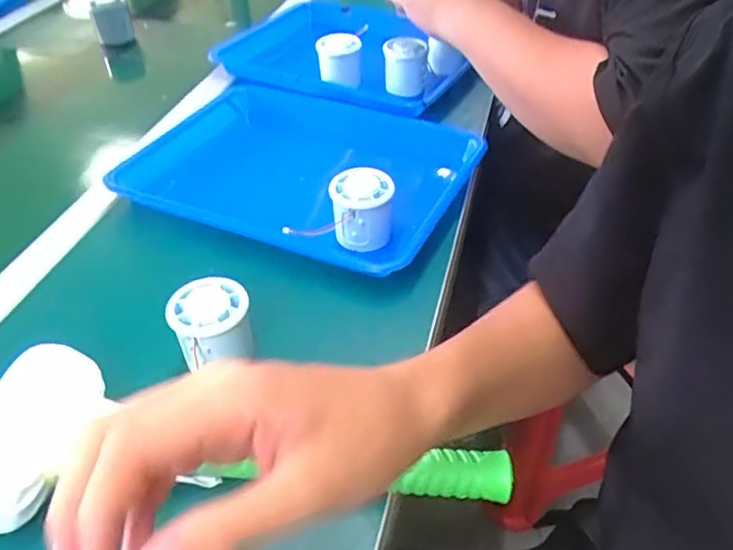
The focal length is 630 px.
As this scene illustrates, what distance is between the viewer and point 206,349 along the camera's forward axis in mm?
440

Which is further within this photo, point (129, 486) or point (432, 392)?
point (432, 392)

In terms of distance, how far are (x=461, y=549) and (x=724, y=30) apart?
47.4 cm

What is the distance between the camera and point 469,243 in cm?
73.5

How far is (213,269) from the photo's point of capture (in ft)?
1.870

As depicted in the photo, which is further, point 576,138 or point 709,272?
point 576,138

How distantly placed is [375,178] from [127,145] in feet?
2.732

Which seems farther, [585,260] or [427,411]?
[585,260]

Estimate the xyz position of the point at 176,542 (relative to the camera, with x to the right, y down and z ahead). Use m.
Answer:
(-0.062, 0.087, 0.205)

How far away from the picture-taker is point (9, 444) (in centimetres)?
38.2

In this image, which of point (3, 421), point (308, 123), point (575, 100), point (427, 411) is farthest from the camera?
point (308, 123)

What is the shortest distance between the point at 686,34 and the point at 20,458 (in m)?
0.425

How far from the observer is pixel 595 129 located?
0.567 m

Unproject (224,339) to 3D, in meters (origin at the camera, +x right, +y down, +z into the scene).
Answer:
(-0.099, 0.045, 0.439)

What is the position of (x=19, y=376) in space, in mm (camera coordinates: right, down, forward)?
(-225, 66, 409)

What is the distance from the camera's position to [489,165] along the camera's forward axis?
74.6 cm

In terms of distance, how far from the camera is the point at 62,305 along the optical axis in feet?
1.817

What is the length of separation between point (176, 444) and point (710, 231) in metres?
0.234

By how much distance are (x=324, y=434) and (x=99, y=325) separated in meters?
0.397

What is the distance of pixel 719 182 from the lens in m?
0.259

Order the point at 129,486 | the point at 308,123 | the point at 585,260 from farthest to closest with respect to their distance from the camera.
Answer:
the point at 308,123, the point at 585,260, the point at 129,486

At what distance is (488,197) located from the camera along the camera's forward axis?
74.5 cm

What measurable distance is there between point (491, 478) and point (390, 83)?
0.555m
